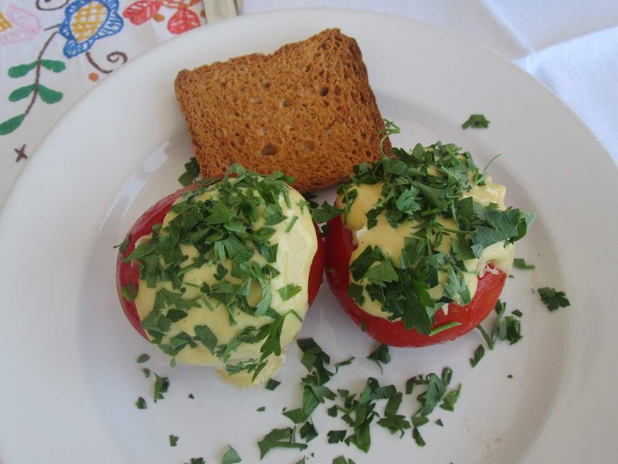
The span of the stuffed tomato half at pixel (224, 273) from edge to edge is 6.6 centimeters.
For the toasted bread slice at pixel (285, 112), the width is 7.8 centimeters.
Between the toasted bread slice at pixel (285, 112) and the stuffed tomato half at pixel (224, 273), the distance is 8.5 centimeters.
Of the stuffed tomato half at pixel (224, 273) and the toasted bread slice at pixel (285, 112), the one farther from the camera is the toasted bread slice.
